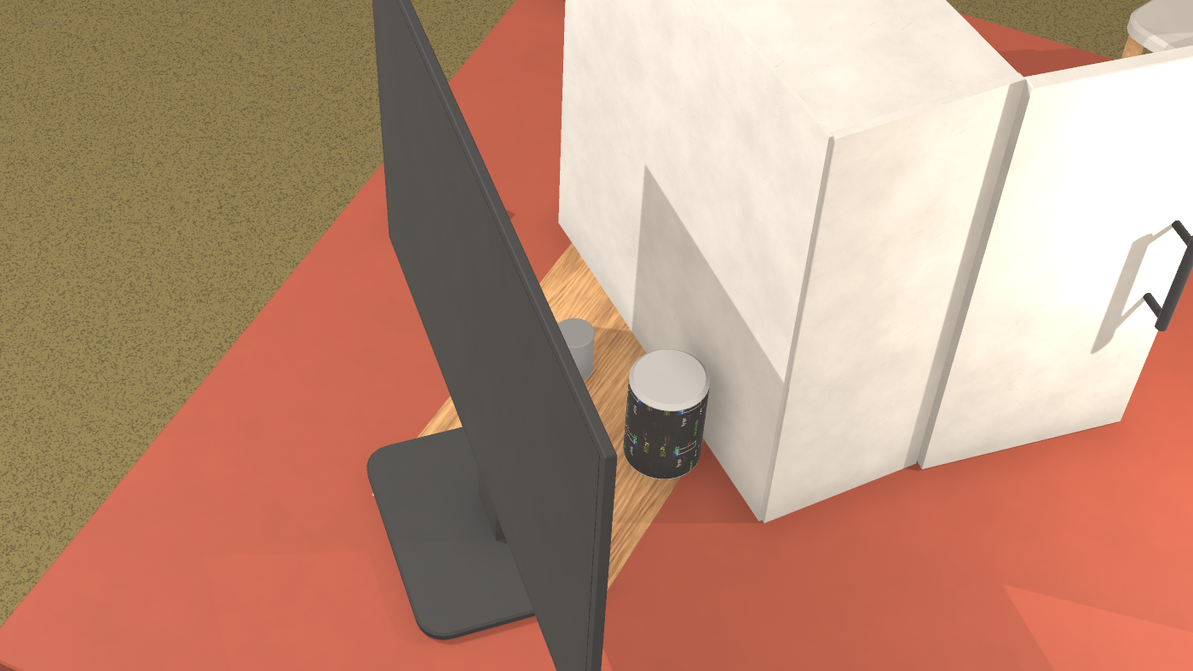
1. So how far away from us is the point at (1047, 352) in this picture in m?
1.57 m
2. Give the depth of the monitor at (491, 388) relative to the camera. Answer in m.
1.37 m
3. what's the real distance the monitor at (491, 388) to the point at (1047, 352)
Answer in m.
0.53 m
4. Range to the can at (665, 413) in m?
1.56 m
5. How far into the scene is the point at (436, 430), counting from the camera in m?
1.67 m
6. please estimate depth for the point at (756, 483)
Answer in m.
1.59 m
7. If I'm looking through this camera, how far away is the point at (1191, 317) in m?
1.81 m
